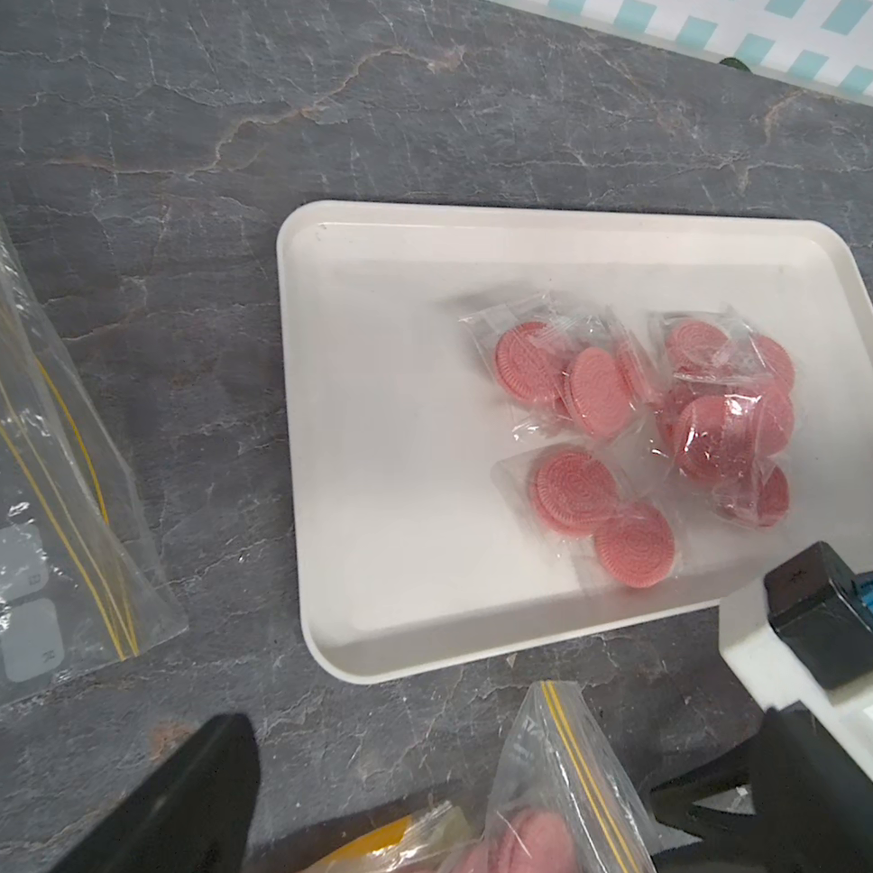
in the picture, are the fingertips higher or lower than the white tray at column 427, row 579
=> Lower.
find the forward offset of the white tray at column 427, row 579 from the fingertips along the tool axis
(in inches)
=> 6.4 in.
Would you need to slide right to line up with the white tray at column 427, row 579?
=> No.
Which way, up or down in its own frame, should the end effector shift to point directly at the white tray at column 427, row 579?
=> Down.
